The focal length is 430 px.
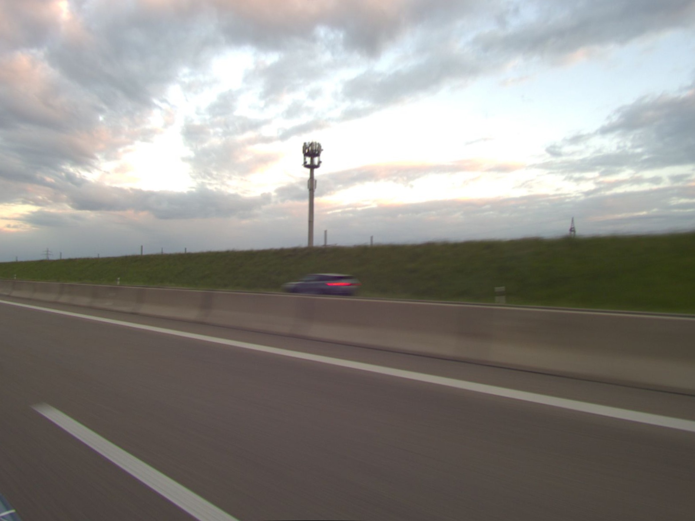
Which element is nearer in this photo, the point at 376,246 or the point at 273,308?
the point at 273,308

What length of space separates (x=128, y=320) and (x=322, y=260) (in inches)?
1180

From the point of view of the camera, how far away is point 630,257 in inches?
1036

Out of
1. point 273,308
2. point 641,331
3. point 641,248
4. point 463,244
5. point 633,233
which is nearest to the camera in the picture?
point 641,331

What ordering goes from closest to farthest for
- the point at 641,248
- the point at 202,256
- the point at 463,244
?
the point at 641,248, the point at 463,244, the point at 202,256

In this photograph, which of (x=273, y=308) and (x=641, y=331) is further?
(x=273, y=308)

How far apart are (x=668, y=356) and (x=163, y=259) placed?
64.3m

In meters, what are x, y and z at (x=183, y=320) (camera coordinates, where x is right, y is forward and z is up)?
(-4.31, 11.06, -1.53)

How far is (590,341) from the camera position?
573 centimetres

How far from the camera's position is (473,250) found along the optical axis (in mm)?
33542

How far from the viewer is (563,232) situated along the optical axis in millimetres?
30966

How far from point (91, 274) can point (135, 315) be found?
67.7 meters

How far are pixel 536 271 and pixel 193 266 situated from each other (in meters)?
40.4

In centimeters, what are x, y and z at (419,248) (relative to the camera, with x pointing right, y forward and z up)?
(598, 3705, 101)

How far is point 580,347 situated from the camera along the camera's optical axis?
577 centimetres

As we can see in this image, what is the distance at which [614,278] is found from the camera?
82.8 feet

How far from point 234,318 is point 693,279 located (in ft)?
78.6

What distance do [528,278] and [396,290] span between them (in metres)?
10.9

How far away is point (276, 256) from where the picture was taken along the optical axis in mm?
46718

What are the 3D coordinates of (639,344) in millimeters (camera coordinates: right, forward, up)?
(3461, 5448, -974)

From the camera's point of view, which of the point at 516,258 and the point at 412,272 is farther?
the point at 412,272

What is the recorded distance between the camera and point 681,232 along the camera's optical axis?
2734 cm

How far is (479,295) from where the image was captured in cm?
2797
